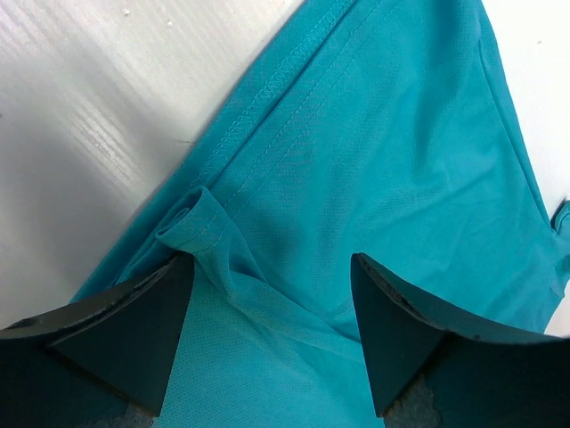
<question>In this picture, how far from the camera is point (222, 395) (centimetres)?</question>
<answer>Approximately 18.3 cm.</answer>
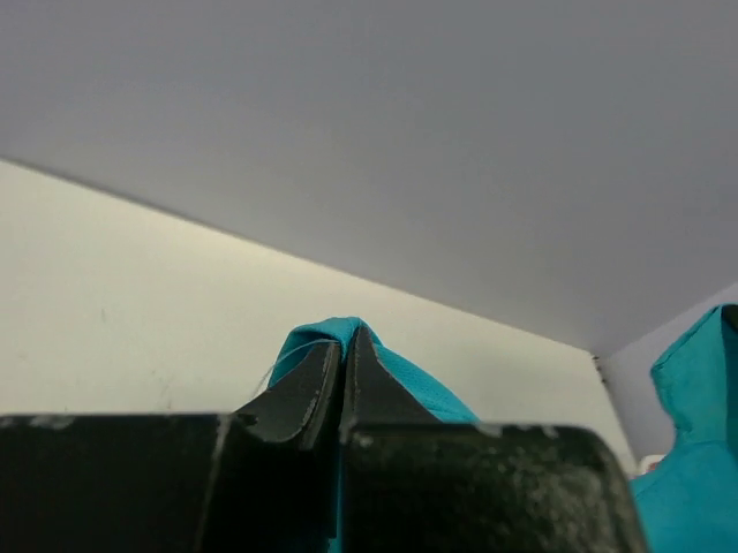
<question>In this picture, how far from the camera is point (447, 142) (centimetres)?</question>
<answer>Approximately 55.6 cm.</answer>
